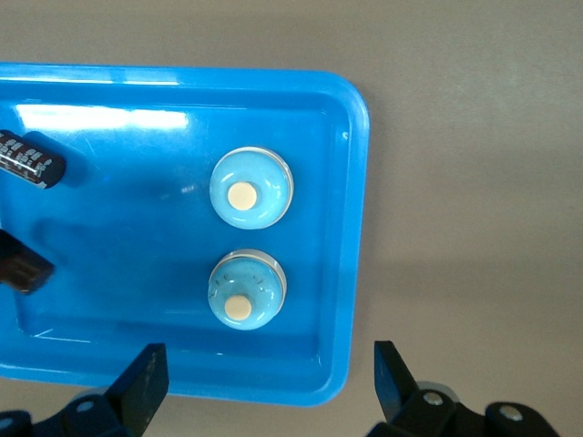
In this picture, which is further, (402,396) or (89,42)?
(89,42)

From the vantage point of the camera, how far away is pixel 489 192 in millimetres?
271

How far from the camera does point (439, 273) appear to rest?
29.0 centimetres

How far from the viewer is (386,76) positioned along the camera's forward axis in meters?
0.259

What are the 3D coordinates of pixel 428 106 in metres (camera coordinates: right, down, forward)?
(0.100, -0.084, 0.261)

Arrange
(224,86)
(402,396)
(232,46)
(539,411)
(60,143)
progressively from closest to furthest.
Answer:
(402,396), (224,86), (232,46), (60,143), (539,411)

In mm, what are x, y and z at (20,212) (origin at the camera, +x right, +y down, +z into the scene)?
(-237, -6, 303)

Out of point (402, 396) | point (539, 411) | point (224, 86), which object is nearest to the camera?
point (402, 396)

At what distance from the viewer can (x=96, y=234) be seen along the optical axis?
0.304 meters

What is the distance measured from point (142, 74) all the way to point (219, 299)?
169 millimetres

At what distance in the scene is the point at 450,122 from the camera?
0.262 meters

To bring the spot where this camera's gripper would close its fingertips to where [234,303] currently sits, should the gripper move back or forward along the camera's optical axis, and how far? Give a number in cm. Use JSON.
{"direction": "forward", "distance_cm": 9.7}

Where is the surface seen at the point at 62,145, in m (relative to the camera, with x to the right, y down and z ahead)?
(-0.190, -0.061, 0.287)

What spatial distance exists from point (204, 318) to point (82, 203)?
0.144m

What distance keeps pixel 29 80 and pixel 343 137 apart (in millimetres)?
224

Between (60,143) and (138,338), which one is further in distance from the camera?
(138,338)

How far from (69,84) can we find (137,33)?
64mm

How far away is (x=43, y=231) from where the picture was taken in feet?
1.007

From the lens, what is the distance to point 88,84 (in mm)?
244

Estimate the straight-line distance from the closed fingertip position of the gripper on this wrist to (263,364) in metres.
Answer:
0.163

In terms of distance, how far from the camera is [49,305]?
1.064 ft

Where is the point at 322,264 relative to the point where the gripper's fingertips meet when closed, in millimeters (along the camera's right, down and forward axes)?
(35, -23, 129)

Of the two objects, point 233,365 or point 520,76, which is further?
point 233,365

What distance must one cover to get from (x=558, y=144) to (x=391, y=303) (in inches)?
6.90

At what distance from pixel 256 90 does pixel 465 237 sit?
7.75 inches

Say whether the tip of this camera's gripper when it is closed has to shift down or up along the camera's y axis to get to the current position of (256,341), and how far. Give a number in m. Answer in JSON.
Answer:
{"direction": "down", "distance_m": 0.049}

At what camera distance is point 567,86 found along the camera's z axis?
0.249m
